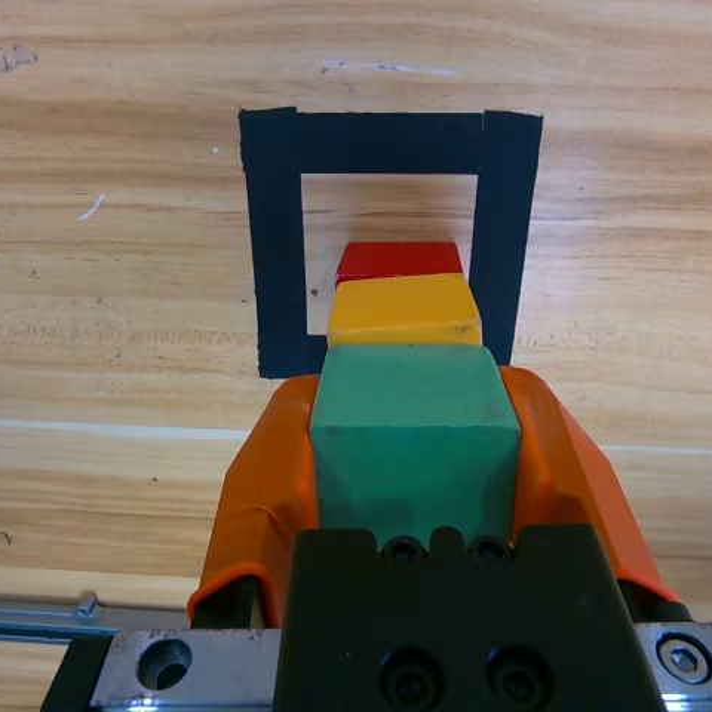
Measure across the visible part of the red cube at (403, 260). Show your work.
Actual size ≈ 4.0 cm
Edge pixels: (340, 264), (459, 257)
Size in the image = √((459 − 340)² + (264 − 257)²) = 119 px
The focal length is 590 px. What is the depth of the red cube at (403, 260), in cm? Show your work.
Distance = focal length × actual size ÷ size in the image = 590 × 4.0 ÷ 119 = 19.8 cm
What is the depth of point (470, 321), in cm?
14.2
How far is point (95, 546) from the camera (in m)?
0.29
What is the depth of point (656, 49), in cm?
18.3
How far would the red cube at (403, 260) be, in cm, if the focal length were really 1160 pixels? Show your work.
Distance = focal length × actual size ÷ size in the image = 1160 × 4.0 ÷ 119 = 39.0 cm
